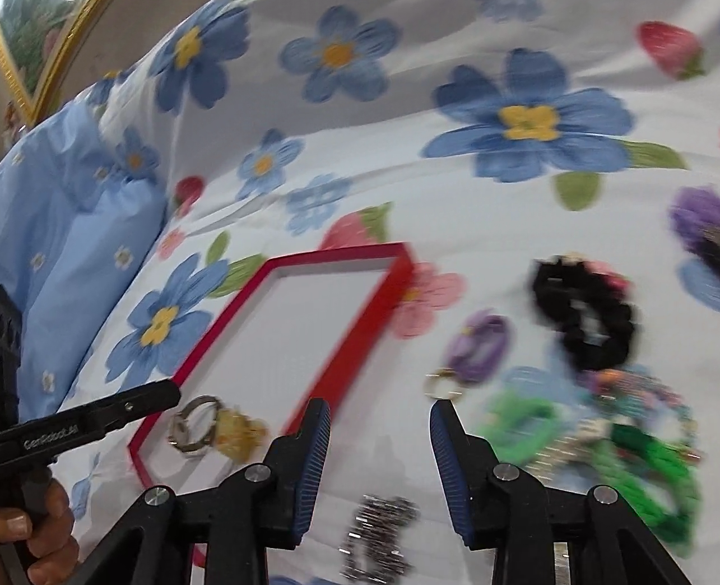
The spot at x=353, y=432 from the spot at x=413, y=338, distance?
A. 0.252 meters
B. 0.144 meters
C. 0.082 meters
C. 0.082 meters
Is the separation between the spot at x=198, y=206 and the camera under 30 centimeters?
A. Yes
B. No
B. No
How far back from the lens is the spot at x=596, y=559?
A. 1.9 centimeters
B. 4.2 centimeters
B. 4.2 centimeters
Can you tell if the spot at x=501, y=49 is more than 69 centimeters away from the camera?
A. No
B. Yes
A. No
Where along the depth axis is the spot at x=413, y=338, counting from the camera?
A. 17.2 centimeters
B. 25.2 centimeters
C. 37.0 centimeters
B. 25.2 centimeters
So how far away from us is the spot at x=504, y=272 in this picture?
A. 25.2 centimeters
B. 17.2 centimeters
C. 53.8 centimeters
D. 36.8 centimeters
A. 25.2 centimeters
